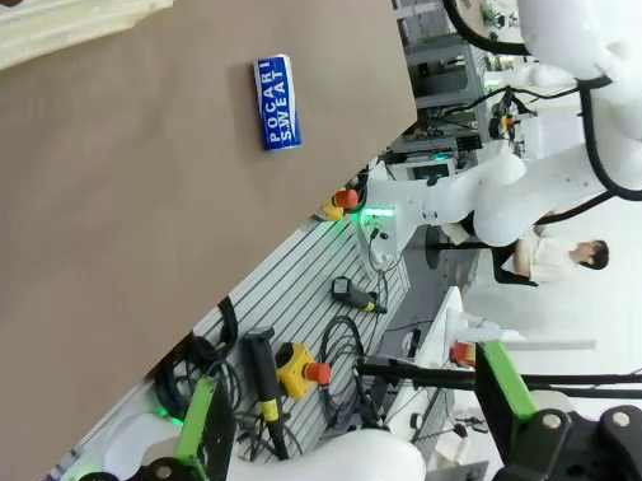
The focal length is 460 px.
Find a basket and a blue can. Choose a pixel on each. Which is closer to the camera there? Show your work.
Basket: pixel (81, 5), depth ~ 25.5 cm
Blue can: pixel (276, 102), depth ~ 61.6 cm
Comparison: 25.5 < 61.6
Answer: basket
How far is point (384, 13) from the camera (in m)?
1.036
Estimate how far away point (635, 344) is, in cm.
272.0
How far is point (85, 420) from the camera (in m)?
0.395
